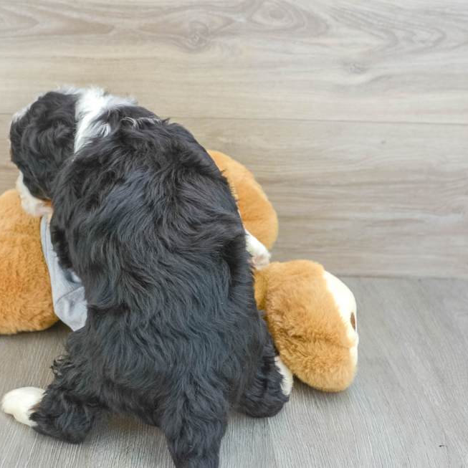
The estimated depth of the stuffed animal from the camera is 687 millimeters.
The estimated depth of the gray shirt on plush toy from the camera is 649 millimeters.
